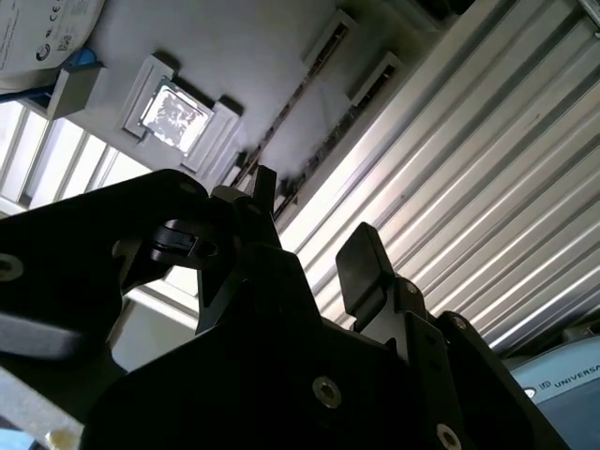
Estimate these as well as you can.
**Question:** Distance of the surface at (281, 191) from the lens (m)?
**Answer:** 0.267 metres

**Question:** Distance of the surface at (584, 109) from the lens (m)?
**Answer:** 0.253 metres

**Question:** Distance of the surface at (487, 142) from the lens (m)?
**Answer:** 0.264 metres

**Question:** Distance of the surface at (399, 228) from the lens (m)?
**Answer:** 0.299 metres

**Question:** Distance of the surface at (32, 214) from the lens (m)?
**Answer:** 0.076 metres

**Question:** Distance of the surface at (327, 401) from the lens (m)?
**Answer:** 0.061 metres

